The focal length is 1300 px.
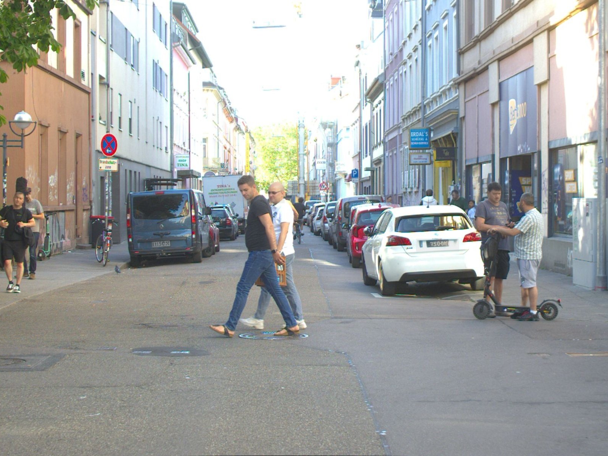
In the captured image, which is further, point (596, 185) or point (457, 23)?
point (457, 23)

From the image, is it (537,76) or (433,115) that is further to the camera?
(433,115)

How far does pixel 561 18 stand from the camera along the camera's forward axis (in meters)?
26.5

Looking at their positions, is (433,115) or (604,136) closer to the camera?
(604,136)

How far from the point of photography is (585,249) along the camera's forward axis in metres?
22.2

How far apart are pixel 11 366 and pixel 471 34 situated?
28614mm

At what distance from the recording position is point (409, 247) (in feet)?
70.2

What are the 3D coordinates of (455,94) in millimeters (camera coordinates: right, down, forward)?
(5051, -4437, 43465)

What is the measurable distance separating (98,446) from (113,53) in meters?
38.3

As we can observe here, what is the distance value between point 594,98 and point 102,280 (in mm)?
10060

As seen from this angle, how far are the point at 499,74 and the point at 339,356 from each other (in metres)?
21.9

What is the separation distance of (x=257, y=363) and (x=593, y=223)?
10.9 meters

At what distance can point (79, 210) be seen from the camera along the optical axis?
3865 cm

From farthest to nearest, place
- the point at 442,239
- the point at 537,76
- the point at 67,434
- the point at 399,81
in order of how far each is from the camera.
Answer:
1. the point at 399,81
2. the point at 537,76
3. the point at 442,239
4. the point at 67,434

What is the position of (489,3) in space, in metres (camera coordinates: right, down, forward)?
(5.09, -6.11, 35.80)

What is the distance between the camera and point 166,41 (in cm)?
6485

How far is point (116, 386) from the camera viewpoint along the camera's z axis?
1081 cm

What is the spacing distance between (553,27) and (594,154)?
3883 mm

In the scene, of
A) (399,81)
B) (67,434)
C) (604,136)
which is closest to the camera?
(67,434)

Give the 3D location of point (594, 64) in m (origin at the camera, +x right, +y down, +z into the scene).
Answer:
(5.25, -2.95, 23.60)

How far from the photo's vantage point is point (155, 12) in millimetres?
59774

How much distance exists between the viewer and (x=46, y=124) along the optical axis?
33211 mm

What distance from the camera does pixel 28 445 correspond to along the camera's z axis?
8251mm
